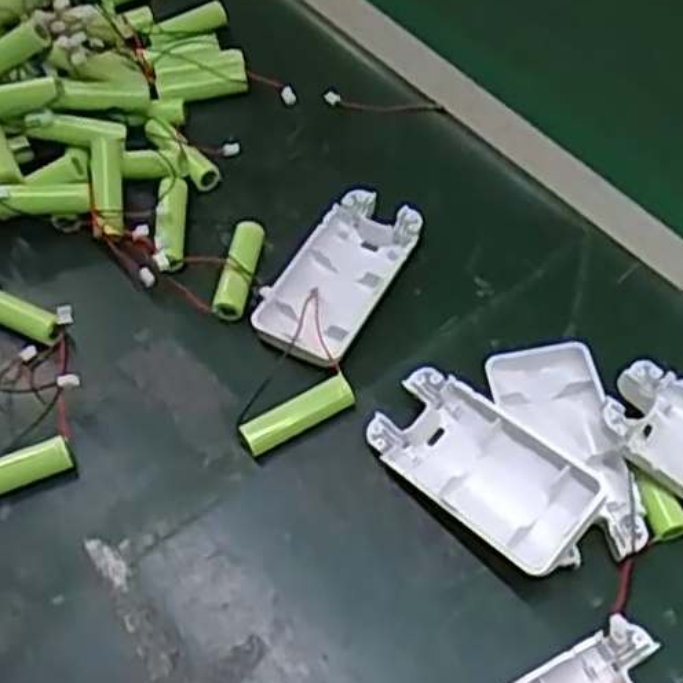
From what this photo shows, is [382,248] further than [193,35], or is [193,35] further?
[193,35]

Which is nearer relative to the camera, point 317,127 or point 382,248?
point 382,248

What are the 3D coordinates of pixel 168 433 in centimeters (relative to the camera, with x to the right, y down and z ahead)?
(-7.4, 3.9, 40.5)

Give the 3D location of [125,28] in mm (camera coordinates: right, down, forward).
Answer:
(-122, -178, 540)

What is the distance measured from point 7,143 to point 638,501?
360 mm

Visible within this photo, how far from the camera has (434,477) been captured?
387 mm

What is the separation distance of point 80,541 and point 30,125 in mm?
217

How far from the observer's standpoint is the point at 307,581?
0.36m

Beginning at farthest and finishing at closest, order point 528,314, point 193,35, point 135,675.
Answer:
point 193,35 → point 528,314 → point 135,675

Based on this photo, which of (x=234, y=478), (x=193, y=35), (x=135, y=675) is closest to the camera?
(x=135, y=675)

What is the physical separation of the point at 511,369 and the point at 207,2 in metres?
0.30

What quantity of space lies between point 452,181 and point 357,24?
102 mm

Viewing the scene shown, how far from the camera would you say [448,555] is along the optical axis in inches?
14.40

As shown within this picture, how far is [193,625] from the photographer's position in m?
0.36

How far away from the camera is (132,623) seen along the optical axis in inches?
14.00

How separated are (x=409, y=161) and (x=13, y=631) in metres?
0.29

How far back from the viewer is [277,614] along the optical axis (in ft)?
1.17

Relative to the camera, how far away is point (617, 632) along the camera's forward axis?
33.4cm

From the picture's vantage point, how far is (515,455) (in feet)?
1.22

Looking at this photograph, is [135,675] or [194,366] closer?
[135,675]

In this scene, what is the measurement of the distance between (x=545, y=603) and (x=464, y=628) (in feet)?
0.11

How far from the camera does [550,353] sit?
40.4 cm

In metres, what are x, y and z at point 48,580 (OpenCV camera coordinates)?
(-0.113, 0.092, 0.366)
